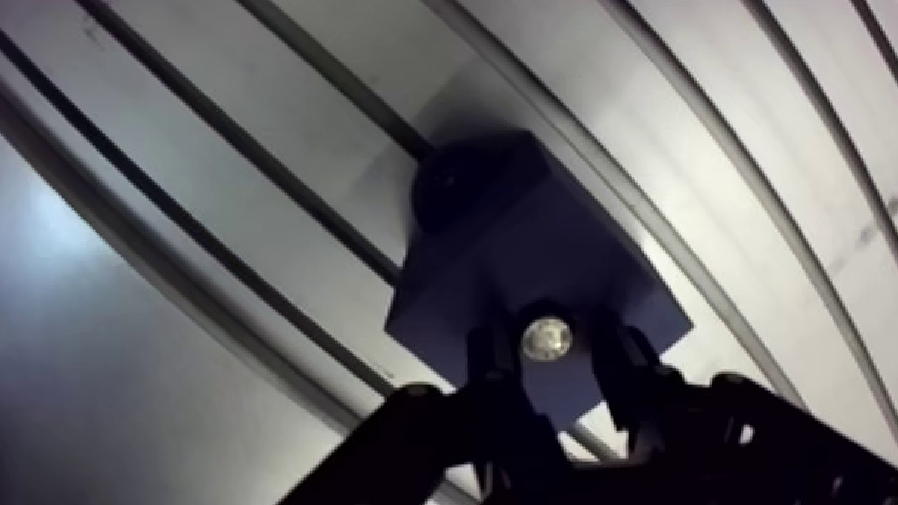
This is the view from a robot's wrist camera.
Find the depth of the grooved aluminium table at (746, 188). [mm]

229 mm.

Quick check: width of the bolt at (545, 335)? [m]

0.017 m.

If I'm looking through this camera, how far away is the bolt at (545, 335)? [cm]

18.3 cm.

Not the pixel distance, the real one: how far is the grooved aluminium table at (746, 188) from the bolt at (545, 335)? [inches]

5.0 in.

